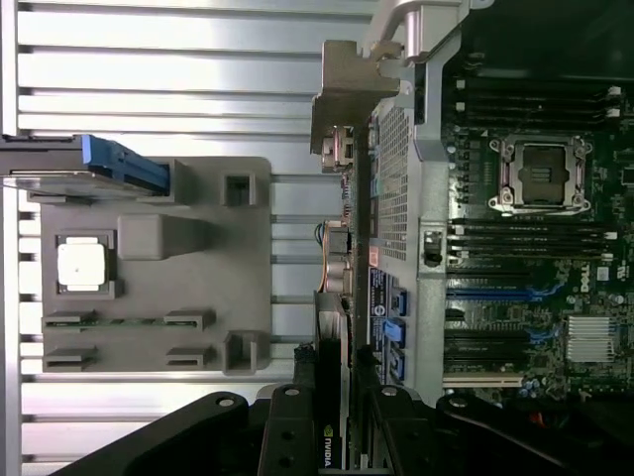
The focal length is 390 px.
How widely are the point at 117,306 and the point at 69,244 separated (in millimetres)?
72

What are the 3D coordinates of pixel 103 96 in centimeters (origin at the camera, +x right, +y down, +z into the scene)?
(-20.7, -14.2, 37.6)

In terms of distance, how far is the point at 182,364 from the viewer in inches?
14.09

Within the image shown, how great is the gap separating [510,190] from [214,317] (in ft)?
1.02

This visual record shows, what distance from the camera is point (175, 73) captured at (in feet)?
1.23

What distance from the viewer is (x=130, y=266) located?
0.37 meters

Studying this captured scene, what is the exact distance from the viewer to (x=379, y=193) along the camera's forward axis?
0.33m

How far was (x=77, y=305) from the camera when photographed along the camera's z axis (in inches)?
14.52

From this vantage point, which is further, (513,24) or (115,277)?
(115,277)

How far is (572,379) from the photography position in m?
0.38

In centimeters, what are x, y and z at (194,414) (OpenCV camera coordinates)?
(-2.9, 4.1, 9.3)

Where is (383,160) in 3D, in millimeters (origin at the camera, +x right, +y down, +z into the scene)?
(55, -67, 319)

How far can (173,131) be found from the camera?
14.89 inches

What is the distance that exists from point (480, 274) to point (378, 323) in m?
0.11

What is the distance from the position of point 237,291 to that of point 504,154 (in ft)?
0.95

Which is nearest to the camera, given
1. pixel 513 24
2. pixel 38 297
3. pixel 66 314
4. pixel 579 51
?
pixel 513 24

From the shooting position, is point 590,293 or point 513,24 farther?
point 590,293

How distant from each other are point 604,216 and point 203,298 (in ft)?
1.31

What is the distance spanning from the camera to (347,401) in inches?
5.24

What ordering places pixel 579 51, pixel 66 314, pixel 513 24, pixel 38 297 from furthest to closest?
pixel 38 297 > pixel 66 314 > pixel 579 51 > pixel 513 24

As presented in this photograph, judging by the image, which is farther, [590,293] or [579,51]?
[590,293]

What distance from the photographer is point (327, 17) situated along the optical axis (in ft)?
1.24

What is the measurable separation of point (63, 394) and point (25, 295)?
0.10 m
